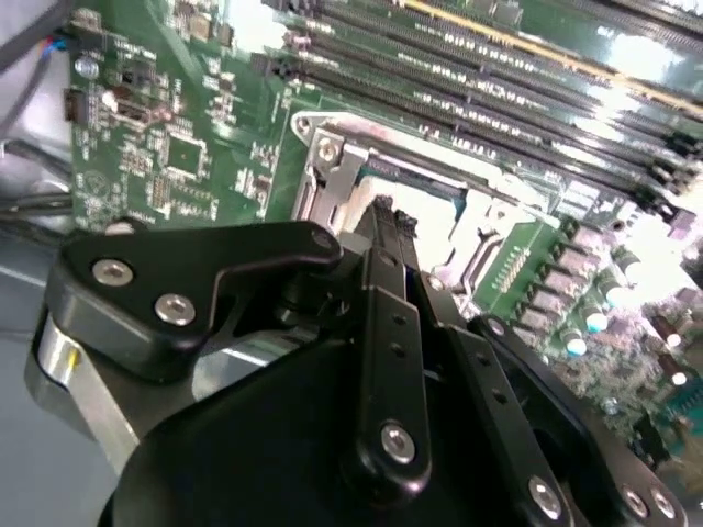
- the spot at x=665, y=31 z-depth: 13 cm
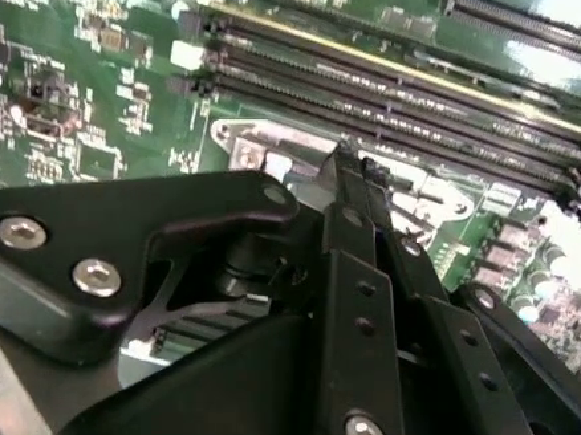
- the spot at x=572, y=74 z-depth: 17 cm
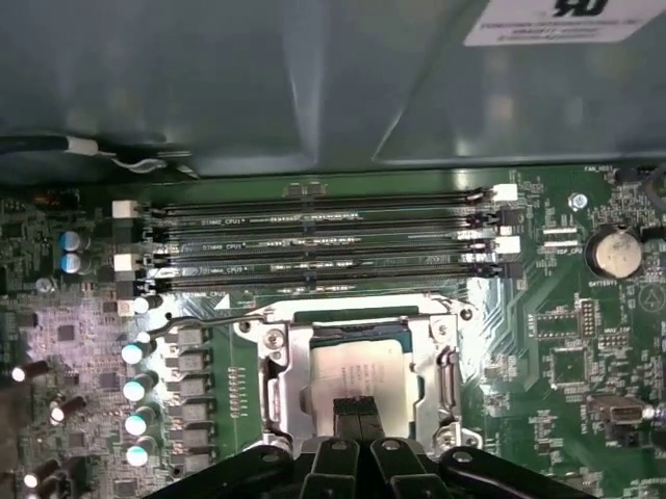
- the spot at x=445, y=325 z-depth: 17 cm
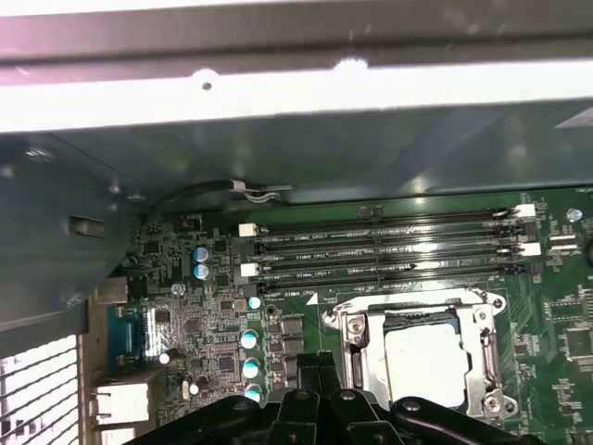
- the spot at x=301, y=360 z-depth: 15 cm
